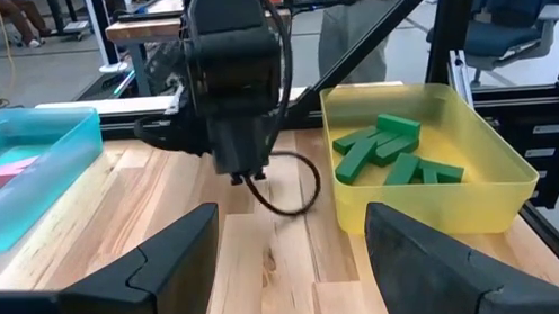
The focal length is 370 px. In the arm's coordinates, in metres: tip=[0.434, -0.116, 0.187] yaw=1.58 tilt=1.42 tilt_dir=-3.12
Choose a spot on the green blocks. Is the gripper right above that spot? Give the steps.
Green blocks: pixel (384, 149)
Where the gripper would land: below the image
Offset right in the image ~ 0.141 m
Offset up in the image ~ 0.350 m
Image right, in the arm's axes = (cos(yaw), sin(yaw)) = (cos(1.58), sin(1.58)) = (-0.009, 1.000)
Image up, in the arm's axes = (-sin(yaw), cos(yaw)) = (-1.000, -0.009)
Move = offset right * image right + offset up * image up = 0.141 * (-0.009, 1.000) + 0.350 * (-1.000, -0.009) = (-0.351, 0.138) m
New position = tip + move = (0.434, -0.116) + (-0.351, 0.138) = (0.083, 0.022) m
Length of the move = sqrt((-0.351)**2 + 0.138**2) = 0.377 m
Lined up (within 0.02 m)? 0.377 >= 0.02, so no
